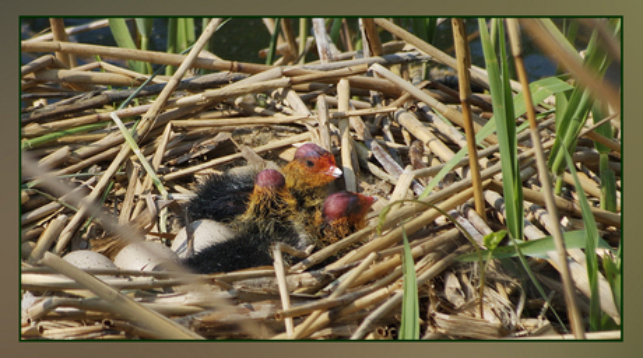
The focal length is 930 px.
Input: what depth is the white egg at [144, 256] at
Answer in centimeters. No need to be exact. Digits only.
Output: 79
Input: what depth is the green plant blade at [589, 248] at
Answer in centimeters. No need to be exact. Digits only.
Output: 67
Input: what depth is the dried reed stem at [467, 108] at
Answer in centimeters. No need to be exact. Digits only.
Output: 70
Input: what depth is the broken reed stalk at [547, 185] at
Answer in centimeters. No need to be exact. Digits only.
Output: 61
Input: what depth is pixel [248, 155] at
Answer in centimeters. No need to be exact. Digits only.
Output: 95
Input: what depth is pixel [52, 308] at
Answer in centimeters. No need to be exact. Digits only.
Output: 67
